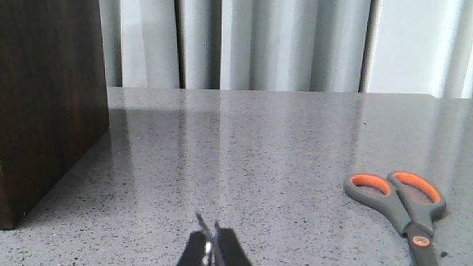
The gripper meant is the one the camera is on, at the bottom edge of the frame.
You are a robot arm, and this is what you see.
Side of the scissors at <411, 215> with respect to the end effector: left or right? Right.
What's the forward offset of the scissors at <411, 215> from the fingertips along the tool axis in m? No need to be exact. 0.18 meters.
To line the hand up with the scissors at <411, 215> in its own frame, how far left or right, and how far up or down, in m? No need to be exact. Right 0.16 meters, down 0.09 meters.
